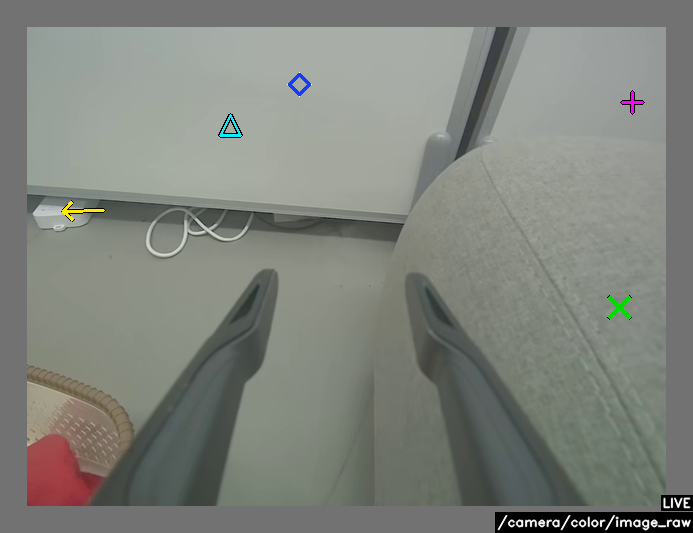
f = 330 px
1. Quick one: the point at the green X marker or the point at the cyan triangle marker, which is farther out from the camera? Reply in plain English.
The point at the cyan triangle marker, by depth.
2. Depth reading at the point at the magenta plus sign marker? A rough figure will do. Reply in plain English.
About 48cm from the camera.
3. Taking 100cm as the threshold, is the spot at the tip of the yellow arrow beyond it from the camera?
No.
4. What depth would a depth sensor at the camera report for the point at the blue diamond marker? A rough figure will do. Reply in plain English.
Close to 47cm.
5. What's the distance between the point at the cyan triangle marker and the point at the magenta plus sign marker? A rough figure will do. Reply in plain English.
Around 63cm.
